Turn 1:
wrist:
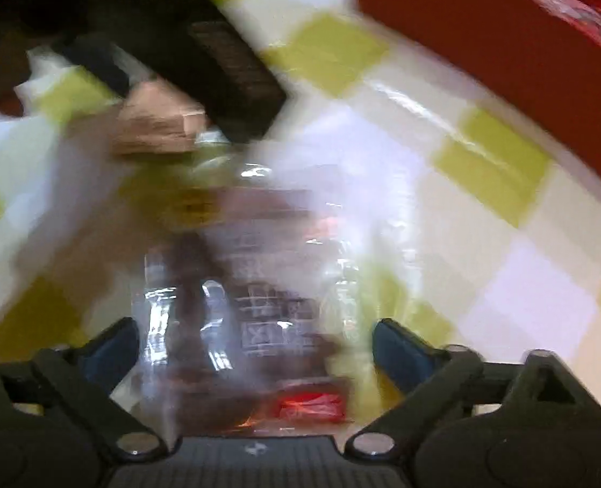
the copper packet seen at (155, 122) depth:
0.195 metres
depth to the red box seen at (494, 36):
0.167 metres
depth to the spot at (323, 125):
0.197 metres
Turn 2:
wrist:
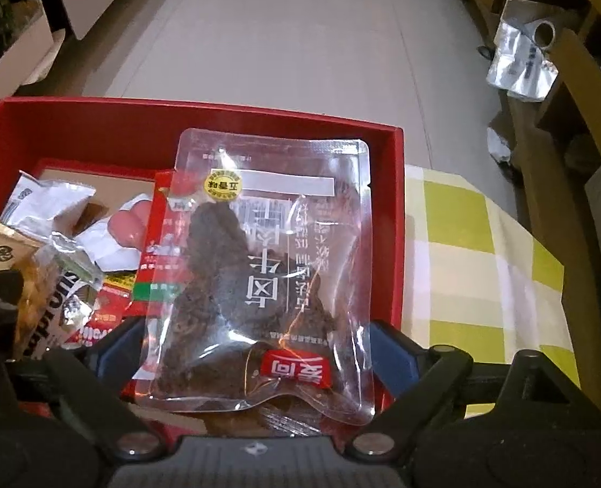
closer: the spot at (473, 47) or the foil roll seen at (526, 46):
the foil roll seen at (526, 46)
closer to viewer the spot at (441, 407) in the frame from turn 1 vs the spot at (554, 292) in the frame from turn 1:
the spot at (441, 407) in the frame from turn 1
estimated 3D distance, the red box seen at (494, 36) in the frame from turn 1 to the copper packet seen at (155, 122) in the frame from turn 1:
0.184 metres
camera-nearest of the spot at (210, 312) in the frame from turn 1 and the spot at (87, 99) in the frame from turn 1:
the spot at (210, 312) in the frame from turn 1
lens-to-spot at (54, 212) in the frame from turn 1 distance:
0.186 metres
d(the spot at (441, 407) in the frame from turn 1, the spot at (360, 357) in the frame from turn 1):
0.083 metres
